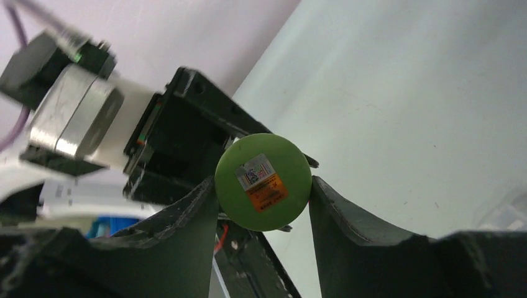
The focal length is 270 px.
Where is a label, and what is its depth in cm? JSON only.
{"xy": [260, 181], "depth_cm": 12.7}
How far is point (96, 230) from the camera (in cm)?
88.4
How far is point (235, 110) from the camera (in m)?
0.200
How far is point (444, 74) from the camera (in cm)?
38.8
